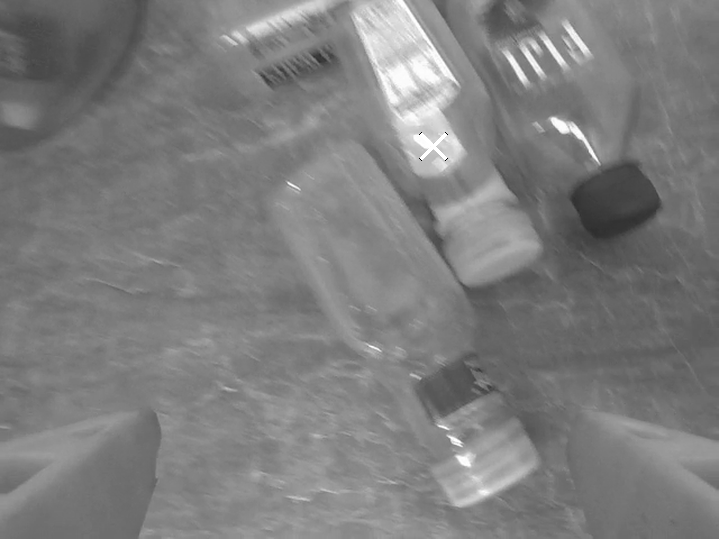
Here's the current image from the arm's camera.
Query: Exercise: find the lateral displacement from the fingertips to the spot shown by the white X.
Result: It's 3.1 cm right.
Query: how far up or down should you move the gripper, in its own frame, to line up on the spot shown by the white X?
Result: About 3.4 cm up.
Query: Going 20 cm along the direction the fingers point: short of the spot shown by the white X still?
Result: No.
